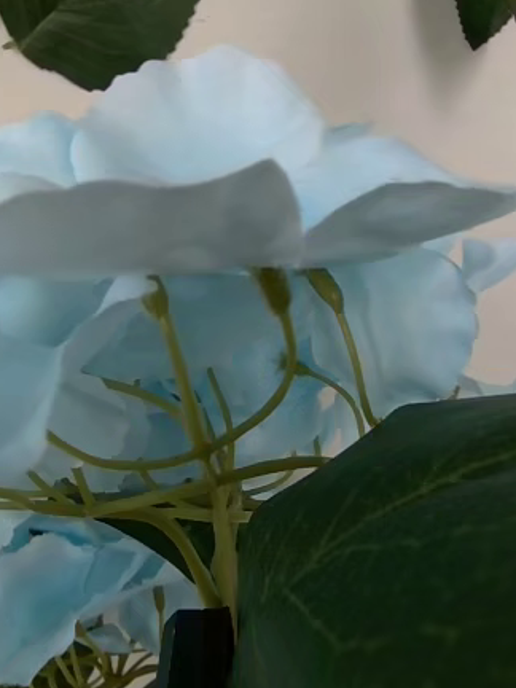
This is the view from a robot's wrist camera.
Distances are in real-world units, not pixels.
So how far is point <8, 11> from point <261, 58>? Tell me briefly.
Somewhere around 11.6 centimetres.

What's the range from the camera to point <297, 2>? Tell me briefly.
The camera is 25.7 centimetres from point <297, 2>.

What's the 3D distance point <144, 5> to point <45, 69>? Tell me briefly.
Around 6.0 centimetres.

depth from camera for point <261, 58>
Tell me briefly.
It's roughly 26.3 centimetres from the lens.

